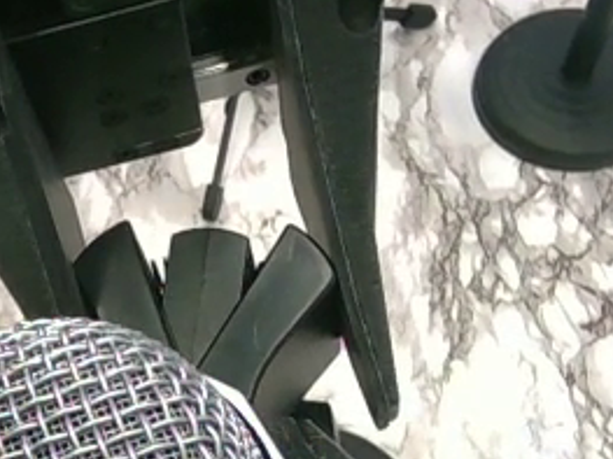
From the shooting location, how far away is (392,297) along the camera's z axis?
52.8 centimetres

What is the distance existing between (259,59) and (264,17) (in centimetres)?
1.5

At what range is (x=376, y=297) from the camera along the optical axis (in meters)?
0.18

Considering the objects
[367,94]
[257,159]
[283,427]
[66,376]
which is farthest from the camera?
[257,159]

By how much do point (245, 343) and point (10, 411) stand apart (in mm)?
83

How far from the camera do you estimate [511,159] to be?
1.871ft

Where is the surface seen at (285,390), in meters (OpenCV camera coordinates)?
(-0.004, 0.031, 0.175)

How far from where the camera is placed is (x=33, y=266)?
0.17 metres

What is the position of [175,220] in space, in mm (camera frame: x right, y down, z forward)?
(-79, -5, 553)

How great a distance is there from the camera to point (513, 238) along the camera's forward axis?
1.785ft

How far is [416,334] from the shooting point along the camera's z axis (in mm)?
516

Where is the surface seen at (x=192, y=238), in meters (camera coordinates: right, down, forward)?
(-0.023, 0.002, 0.183)

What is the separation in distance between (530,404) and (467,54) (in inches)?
9.02

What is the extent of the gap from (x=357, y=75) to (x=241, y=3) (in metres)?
0.04

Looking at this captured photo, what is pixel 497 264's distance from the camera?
537 millimetres

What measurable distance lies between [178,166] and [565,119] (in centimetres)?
22.7

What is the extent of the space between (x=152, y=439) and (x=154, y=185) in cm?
48.5

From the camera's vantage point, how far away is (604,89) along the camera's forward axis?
0.57 meters

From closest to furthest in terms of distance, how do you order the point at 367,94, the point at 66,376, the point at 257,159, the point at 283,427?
1. the point at 66,376
2. the point at 283,427
3. the point at 367,94
4. the point at 257,159

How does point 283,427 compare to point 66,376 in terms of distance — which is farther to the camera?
point 283,427

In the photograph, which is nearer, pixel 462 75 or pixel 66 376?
pixel 66 376

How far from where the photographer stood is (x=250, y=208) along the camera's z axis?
55.6cm
